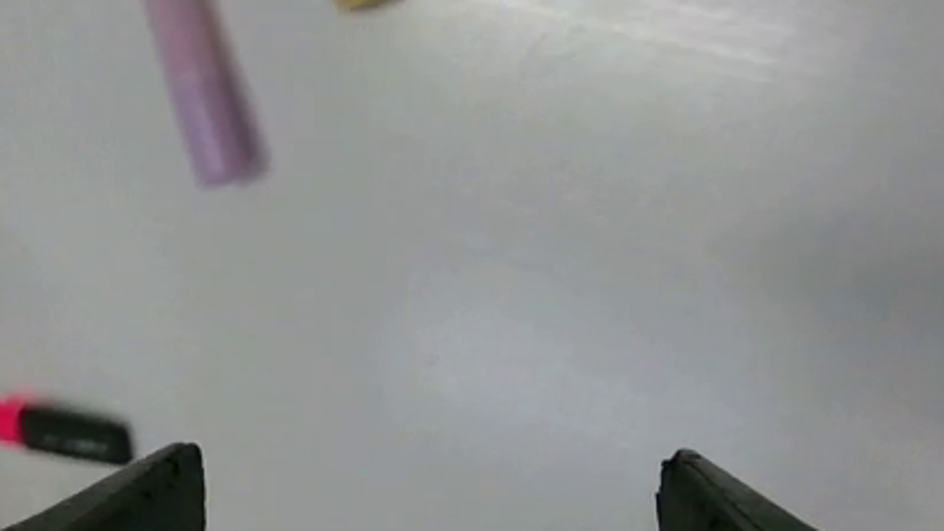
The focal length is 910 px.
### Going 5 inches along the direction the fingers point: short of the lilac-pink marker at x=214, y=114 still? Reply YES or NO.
YES

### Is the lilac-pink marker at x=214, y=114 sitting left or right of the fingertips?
Left

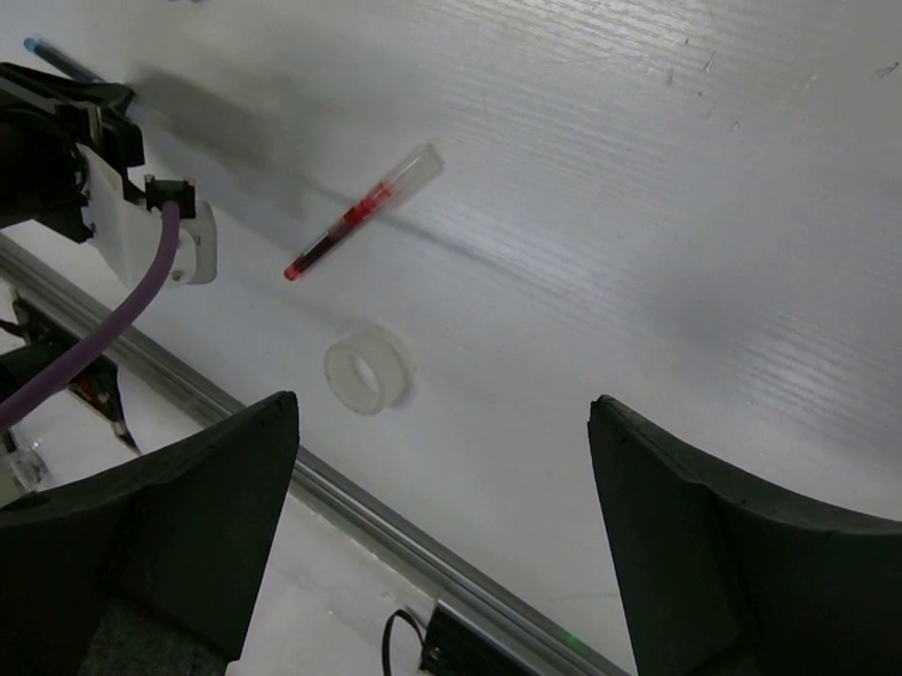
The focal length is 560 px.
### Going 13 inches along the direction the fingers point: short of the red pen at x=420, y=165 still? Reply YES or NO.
NO

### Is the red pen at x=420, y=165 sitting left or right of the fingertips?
Left

